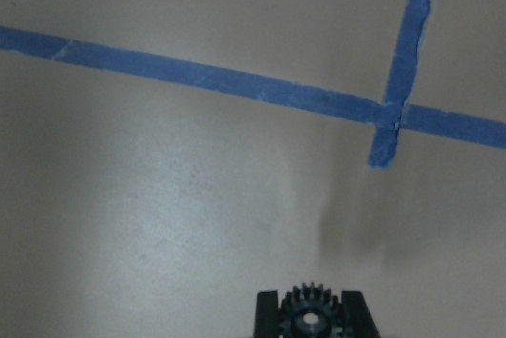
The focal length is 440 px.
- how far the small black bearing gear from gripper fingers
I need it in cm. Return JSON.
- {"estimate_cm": 0.9}
